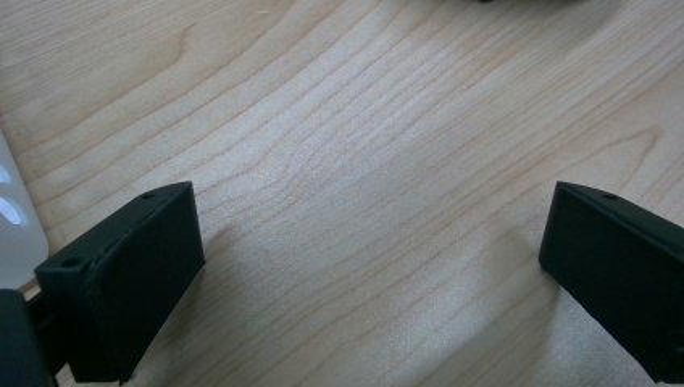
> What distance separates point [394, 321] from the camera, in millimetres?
91 mm
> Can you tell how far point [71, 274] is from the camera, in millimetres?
54 mm
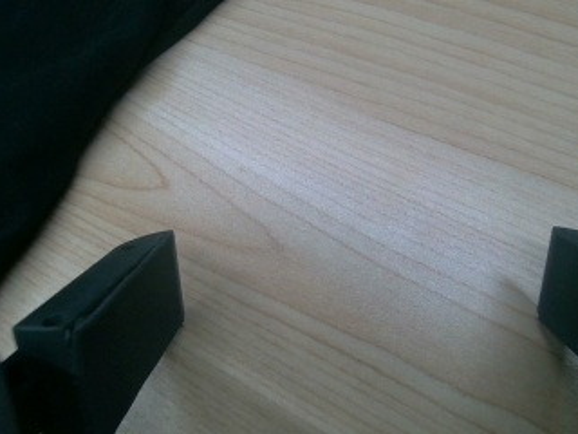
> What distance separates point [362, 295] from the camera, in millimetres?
114 mm
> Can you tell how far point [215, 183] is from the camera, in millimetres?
134 mm
